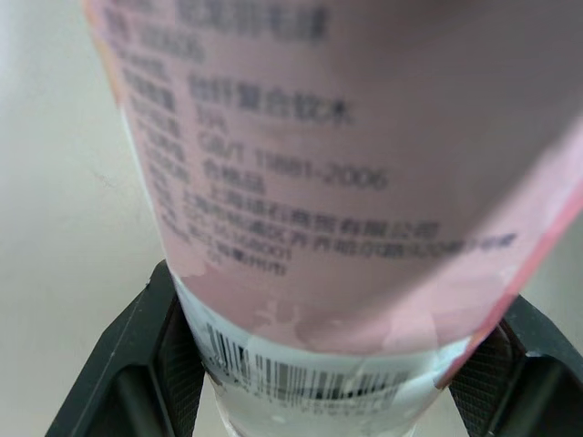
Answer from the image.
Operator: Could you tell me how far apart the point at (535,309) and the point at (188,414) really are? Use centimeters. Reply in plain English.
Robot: Close to 6.9 cm.
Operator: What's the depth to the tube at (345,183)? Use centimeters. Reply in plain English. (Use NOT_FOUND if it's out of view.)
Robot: Close to 4.0 cm.
